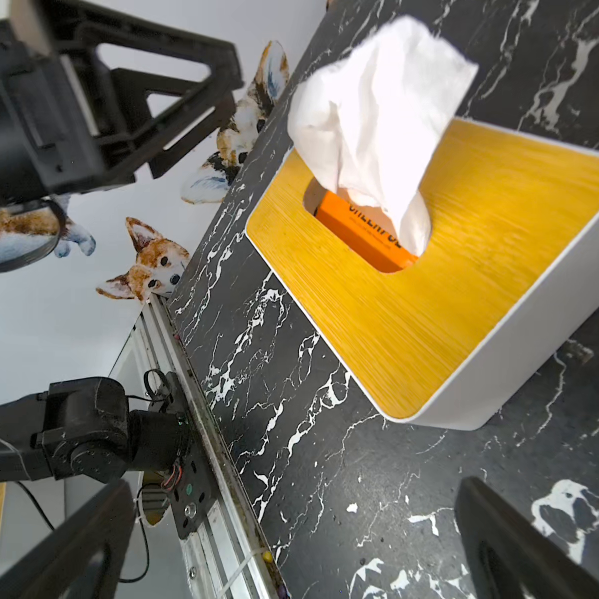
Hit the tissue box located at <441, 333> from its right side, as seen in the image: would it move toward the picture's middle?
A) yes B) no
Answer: A
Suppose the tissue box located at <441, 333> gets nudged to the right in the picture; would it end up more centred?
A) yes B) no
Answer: B
